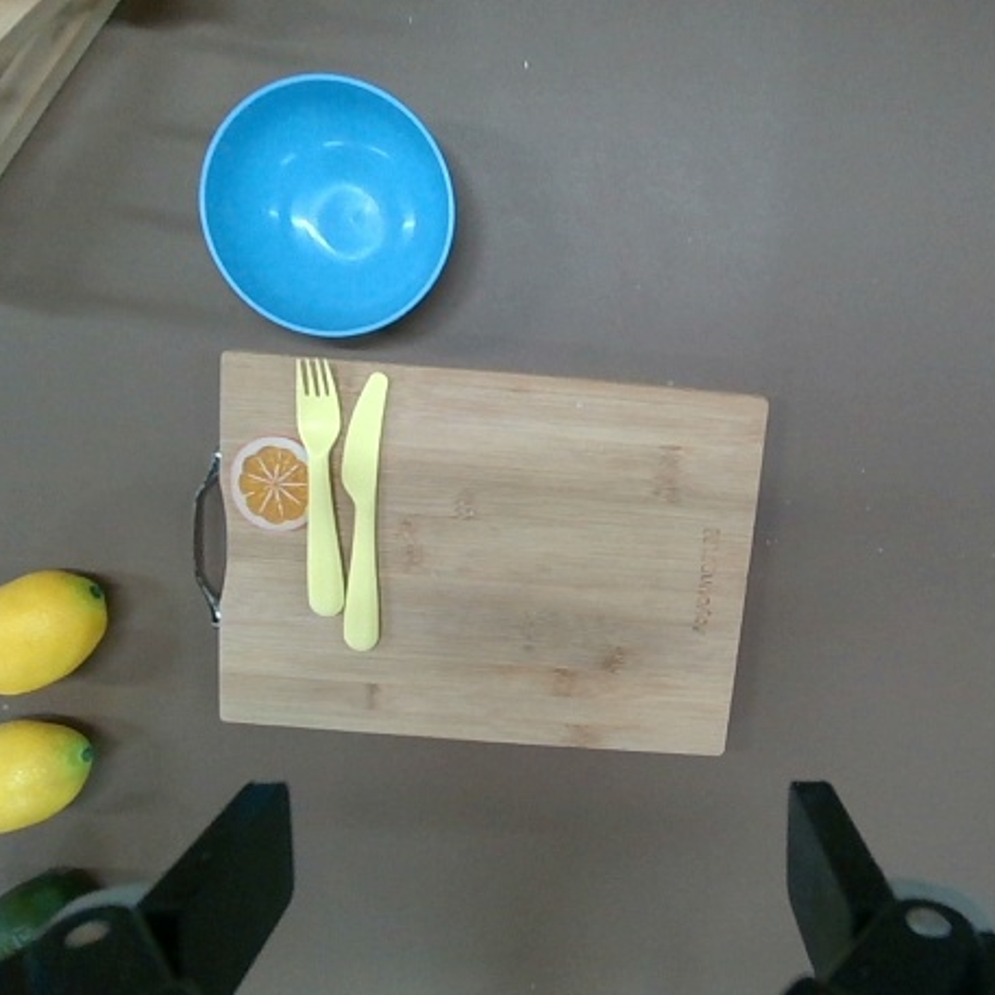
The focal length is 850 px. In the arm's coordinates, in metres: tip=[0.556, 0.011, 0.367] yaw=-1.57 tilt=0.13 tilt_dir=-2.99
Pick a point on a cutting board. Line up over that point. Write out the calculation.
Cutting board: pixel (567, 521)
Going straight down, the gripper lands at: (566, 458)
Offset right in the picture ~ -0.001 m
Offset up in the picture ~ -0.039 m
Picture right, in the arm's axes = (cos(yaw), sin(yaw)) = (cos(-1.57), sin(-1.57)) = (0.001, -1.000)
Picture up, in the arm's axes = (-sin(yaw), cos(yaw)) = (1.000, 0.001)
Move = offset right * picture right + offset up * picture up = -0.001 * (0.001, -1.000) + (-0.039) * (1.000, 0.001) = (-0.039, 0.001) m
Target = tip + move = (0.556, 0.011) + (-0.039, 0.001) = (0.517, 0.012) m
Length of the move = sqrt((-0.039)**2 + 0.001**2) = 0.039 m
Lined up to begin with (within 0.02 m)? 0.039 >= 0.02, so no
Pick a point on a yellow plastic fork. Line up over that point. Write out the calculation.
Yellow plastic fork: pixel (318, 406)
Going straight down, the gripper lands at: (566, 458)
Offset right in the picture ~ -0.145 m
Offset up in the picture ~ 0.036 m
Picture right, in the arm's axes = (cos(yaw), sin(yaw)) = (cos(-1.57), sin(-1.57)) = (0.001, -1.000)
Picture up, in the arm's axes = (-sin(yaw), cos(yaw)) = (1.000, 0.001)
Move = offset right * picture right + offset up * picture up = -0.145 * (0.001, -1.000) + 0.036 * (1.000, 0.001) = (0.036, 0.145) m
Target = tip + move = (0.556, 0.011) + (0.036, 0.145) = (0.592, 0.156) m
Length of the move = sqrt(0.036**2 + 0.145**2) = 0.149 m
Lined up to begin with (within 0.02 m)? 0.149 >= 0.02, so no
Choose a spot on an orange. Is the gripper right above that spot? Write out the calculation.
Orange: pixel (266, 471)
Going straight down, the gripper lands at: (566, 458)
Offset right in the picture ~ -0.180 m
Offset up in the picture ~ -0.003 m
Picture right, in the arm's axes = (cos(yaw), sin(yaw)) = (cos(-1.57), sin(-1.57)) = (0.001, -1.000)
Picture up, in the arm's axes = (-sin(yaw), cos(yaw)) = (1.000, 0.001)
Move = offset right * picture right + offset up * picture up = -0.180 * (0.001, -1.000) + (-0.003) * (1.000, 0.001) = (-0.003, 0.180) m
Target = tip + move = (0.556, 0.011) + (-0.003, 0.180) = (0.553, 0.191) m
Length of the move = sqrt((-0.003)**2 + 0.180**2) = 0.180 m
Lined up (within 0.02 m)? 0.180 >= 0.02, so no
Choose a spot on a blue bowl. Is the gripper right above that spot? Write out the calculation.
Blue bowl: pixel (329, 212)
Going straight down, the gripper lands at: (566, 458)
Offset right in the picture ~ -0.132 m
Offset up in the picture ~ 0.146 m
Picture right, in the arm's axes = (cos(yaw), sin(yaw)) = (cos(-1.57), sin(-1.57)) = (0.001, -1.000)
Picture up, in the arm's axes = (-sin(yaw), cos(yaw)) = (1.000, 0.001)
Move = offset right * picture right + offset up * picture up = -0.132 * (0.001, -1.000) + 0.146 * (1.000, 0.001) = (0.146, 0.132) m
Target = tip + move = (0.556, 0.011) + (0.146, 0.132) = (0.702, 0.143) m
Length of the move = sqrt(0.146**2 + 0.132**2) = 0.197 m
Lined up (within 0.02 m)? 0.197 >= 0.02, so no
